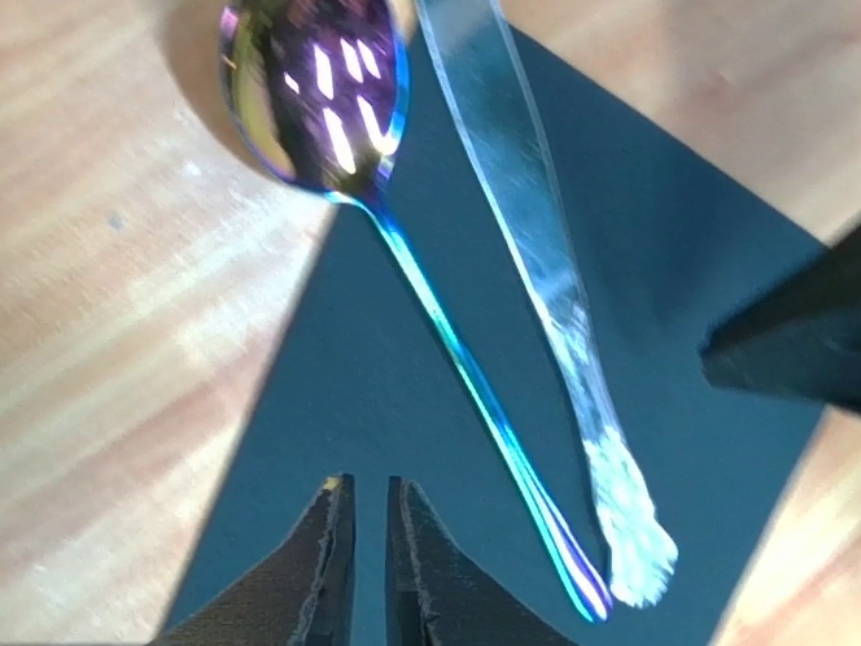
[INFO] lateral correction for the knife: right
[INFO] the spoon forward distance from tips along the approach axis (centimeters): 7.0
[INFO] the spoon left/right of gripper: left
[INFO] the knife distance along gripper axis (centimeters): 10.5
